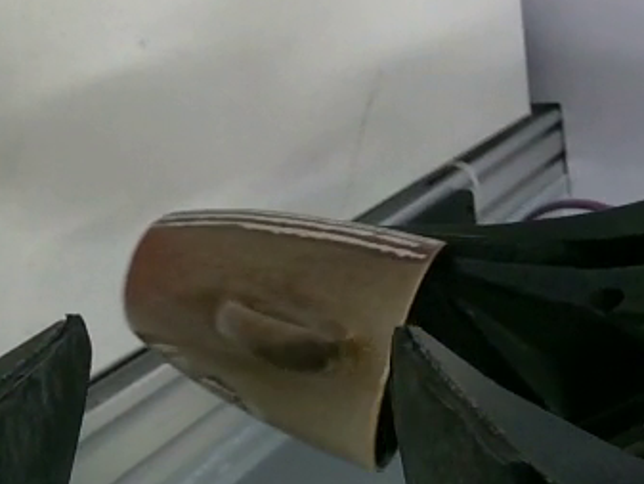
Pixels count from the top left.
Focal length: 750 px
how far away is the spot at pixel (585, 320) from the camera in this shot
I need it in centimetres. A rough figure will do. roughly 20 centimetres
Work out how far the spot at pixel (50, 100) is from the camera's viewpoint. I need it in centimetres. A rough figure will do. roughly 31 centimetres
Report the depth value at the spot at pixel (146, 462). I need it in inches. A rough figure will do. roughly 14 inches
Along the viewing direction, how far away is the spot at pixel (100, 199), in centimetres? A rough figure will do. roughly 34 centimetres
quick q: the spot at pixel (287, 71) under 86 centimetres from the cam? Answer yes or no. yes
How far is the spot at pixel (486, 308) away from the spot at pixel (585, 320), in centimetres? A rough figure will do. roughly 3 centimetres
